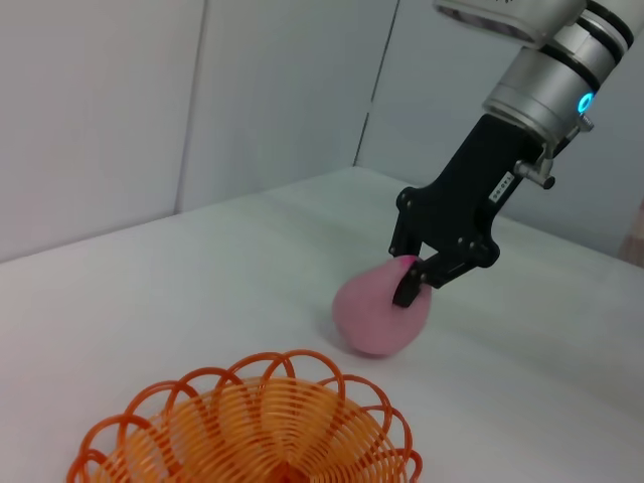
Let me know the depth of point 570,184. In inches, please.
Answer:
About 31.9 inches.
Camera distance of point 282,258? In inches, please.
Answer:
About 22.1 inches.
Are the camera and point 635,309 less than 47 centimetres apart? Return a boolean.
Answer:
False
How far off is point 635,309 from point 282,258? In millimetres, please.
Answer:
About 372 millimetres.
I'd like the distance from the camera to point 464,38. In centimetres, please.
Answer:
About 81.9 centimetres.
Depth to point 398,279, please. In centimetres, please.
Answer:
About 41.6 centimetres.
